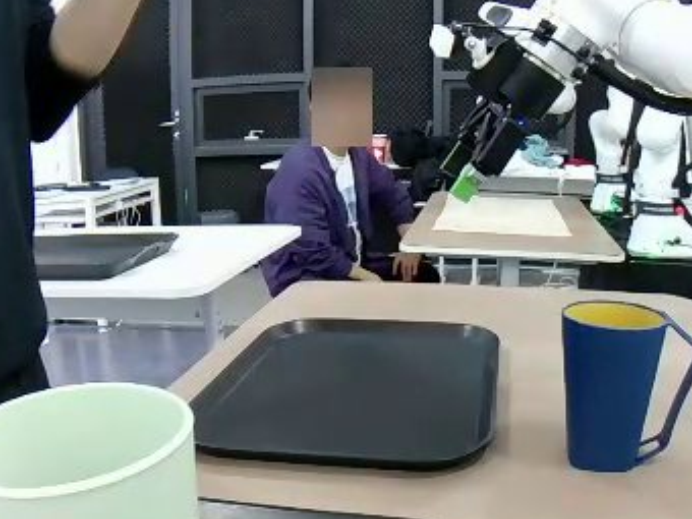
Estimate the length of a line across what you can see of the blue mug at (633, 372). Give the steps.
Actual size ≈ 12.2 cm
Edge pixels: (633, 306), (633, 467)
Apparent size = 467 - 306 = 161 px
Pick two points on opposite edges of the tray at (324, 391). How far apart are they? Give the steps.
Actual size ≈ 26.4 cm
Edge pixels: (209, 387), (495, 399)
Apparent size = sqrt((495 - 209)^2 + (399 - 387)^2) = 286 px
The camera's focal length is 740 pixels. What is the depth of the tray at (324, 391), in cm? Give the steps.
Distance = focal length * actual size / apparent size = 740 * 26.4 / 286 = 68.3 cm
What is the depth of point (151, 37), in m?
4.44
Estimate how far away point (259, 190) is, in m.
4.78
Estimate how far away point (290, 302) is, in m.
0.99
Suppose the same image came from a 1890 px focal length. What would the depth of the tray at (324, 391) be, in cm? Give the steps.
Distance = focal length * actual size / apparent size = 1890 * 26.4 / 286 = 174.5 cm
